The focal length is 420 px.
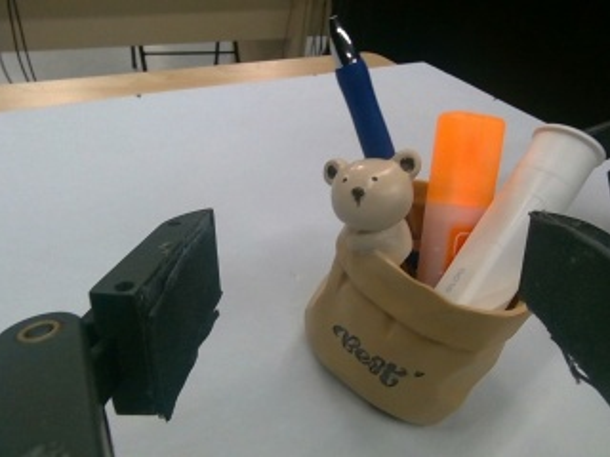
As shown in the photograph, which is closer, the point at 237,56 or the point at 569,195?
the point at 569,195

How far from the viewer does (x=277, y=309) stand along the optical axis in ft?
0.704

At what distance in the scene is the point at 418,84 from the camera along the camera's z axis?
51.0 centimetres

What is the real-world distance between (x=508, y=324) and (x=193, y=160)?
247 millimetres

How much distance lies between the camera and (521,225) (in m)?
0.142

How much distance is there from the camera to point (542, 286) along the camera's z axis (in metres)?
0.089

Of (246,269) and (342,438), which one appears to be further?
(246,269)

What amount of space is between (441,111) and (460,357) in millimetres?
373

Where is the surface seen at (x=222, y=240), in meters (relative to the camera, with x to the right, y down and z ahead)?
(-0.049, 0.007, 0.249)

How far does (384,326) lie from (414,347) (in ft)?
0.042

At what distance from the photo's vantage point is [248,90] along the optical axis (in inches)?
16.67

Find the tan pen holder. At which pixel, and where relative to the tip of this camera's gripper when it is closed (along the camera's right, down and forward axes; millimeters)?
(412, 337), offset (22, 36, 32)

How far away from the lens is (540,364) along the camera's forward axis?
0.206 m

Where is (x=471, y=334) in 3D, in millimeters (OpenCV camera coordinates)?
(54, 34, 131)

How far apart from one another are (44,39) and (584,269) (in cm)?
156.9

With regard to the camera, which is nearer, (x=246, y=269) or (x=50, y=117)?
(x=246, y=269)

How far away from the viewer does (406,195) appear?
0.135m

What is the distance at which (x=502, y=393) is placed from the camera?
19.1cm
